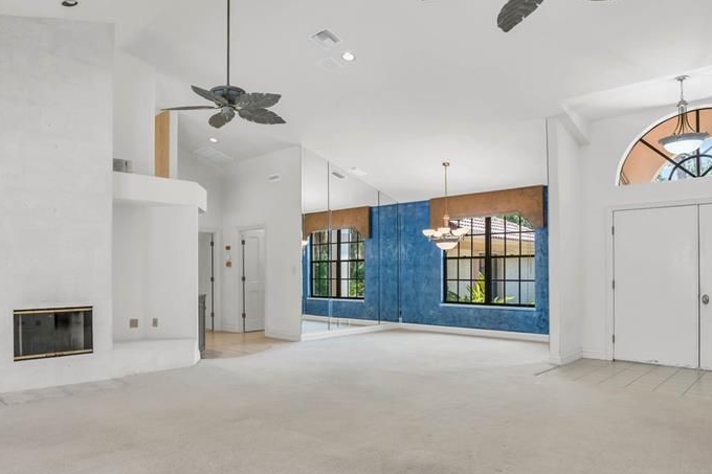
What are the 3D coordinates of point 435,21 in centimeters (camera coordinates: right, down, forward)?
(76, -214, 569)

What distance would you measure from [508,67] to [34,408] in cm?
602

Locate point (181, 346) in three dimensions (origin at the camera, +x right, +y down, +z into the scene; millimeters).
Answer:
(-2195, 1384, 6497)

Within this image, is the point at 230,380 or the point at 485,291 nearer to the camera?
the point at 230,380

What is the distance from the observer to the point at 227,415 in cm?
430

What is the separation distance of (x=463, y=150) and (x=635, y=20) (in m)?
3.80

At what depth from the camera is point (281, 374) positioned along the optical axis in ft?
20.4

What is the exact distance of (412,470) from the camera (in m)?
3.22

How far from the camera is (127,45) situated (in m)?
6.41

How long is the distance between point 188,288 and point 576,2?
527cm

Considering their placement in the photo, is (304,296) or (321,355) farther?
(304,296)

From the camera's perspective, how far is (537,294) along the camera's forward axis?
404 inches

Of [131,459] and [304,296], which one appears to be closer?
[131,459]

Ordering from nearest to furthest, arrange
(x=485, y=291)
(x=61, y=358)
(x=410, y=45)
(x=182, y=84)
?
(x=61, y=358) < (x=410, y=45) < (x=182, y=84) < (x=485, y=291)

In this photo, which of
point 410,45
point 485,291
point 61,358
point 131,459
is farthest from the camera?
point 485,291

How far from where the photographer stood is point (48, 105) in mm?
5330

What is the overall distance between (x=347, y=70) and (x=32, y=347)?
15.8 ft

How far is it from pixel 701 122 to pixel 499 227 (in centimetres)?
397

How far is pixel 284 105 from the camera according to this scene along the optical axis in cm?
807

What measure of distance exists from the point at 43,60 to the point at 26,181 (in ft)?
4.19

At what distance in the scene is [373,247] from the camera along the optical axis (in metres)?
11.8

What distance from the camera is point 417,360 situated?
7.45m

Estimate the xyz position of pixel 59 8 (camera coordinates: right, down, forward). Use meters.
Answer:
(-2.96, -2.27, 5.21)
